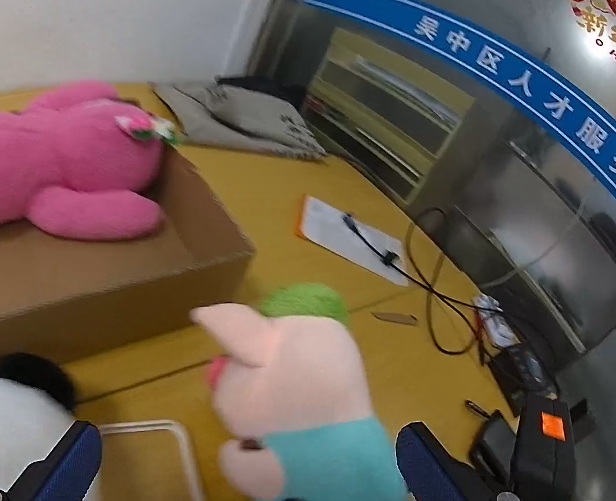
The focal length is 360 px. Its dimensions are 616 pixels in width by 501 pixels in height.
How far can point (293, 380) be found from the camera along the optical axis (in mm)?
176

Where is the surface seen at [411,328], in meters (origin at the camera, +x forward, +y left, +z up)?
(0.454, -0.140, -0.098)

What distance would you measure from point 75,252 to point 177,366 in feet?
0.513

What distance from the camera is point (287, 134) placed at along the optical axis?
710 mm

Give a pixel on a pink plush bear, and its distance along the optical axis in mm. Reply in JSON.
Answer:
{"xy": [24, 176], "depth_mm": 254}

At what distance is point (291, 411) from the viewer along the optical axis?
0.559 ft

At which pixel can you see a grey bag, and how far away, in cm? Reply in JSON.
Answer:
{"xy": [249, 118], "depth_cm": 67.5}

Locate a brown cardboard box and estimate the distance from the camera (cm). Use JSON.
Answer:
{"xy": [36, 292], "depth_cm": 24.3}

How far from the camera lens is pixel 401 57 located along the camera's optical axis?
2.364 feet

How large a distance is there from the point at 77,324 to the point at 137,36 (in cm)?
82.6

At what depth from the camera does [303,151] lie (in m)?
0.714

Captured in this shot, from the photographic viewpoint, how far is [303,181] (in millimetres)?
651

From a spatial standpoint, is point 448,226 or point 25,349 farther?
point 448,226

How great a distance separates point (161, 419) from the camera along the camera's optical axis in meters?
0.226

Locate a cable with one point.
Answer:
[368,240]

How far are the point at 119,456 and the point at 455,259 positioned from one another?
0.710 m

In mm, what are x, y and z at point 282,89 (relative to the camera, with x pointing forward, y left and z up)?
(903, 53, 444)

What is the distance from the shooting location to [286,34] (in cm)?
92.7

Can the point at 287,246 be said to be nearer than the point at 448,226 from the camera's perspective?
Yes

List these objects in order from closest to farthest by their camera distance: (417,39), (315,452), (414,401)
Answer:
(315,452), (414,401), (417,39)

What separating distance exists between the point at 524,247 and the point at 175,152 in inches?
24.86
